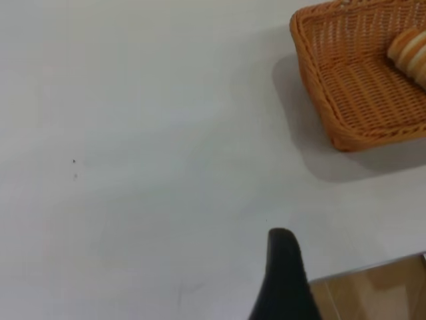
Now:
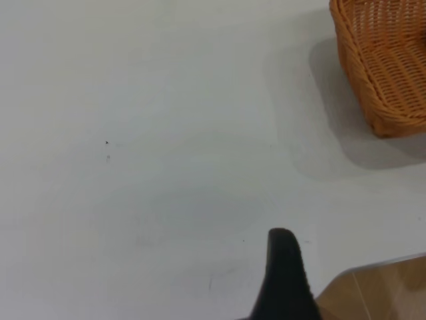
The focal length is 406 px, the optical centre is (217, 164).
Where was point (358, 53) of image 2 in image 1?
[317, 74]
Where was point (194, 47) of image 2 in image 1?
[160, 63]
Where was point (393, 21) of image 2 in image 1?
[351, 39]
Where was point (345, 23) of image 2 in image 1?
[305, 43]
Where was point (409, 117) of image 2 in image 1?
[365, 135]
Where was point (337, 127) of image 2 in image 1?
[299, 141]
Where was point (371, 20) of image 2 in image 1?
[330, 38]
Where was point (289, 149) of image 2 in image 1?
[255, 164]
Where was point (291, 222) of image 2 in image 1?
[256, 236]
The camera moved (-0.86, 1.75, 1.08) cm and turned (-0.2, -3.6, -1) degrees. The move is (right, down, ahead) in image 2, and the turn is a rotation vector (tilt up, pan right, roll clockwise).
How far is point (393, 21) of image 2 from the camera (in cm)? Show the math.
Same point in image 1: (351, 39)
Lens distortion: small
Without the rotation = (351, 39) rotated by (0.2, 3.6, 1) degrees = (382, 37)
Disparity in y = 37 - 21 = 16 px
Pixels from centre = 37 - 164 = -127 px
Depth = (focal length * move down - pixels from centre * move ahead) / disparity = (406 * 1.75 - (-127) * 1.08) / 16 = (710.5 - (-137.16)) / 16 = 847.66 / 16 = 53.0 cm
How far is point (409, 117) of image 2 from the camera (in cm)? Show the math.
Same point in image 1: (365, 135)
Lens distortion: small
Without the rotation = (365, 135) rotated by (0.2, 3.6, 1) degrees = (395, 136)
Disparity in y = 136 - 117 = 19 px
Pixels from centre = 136 - 164 = -28 px
Depth = (focal length * move down - pixels from centre * move ahead) / disparity = (406 * 1.75 - (-28) * 1.08) / 19 = (710.5 - (-30.24)) / 19 = 740.74 / 19 = 39.0 cm
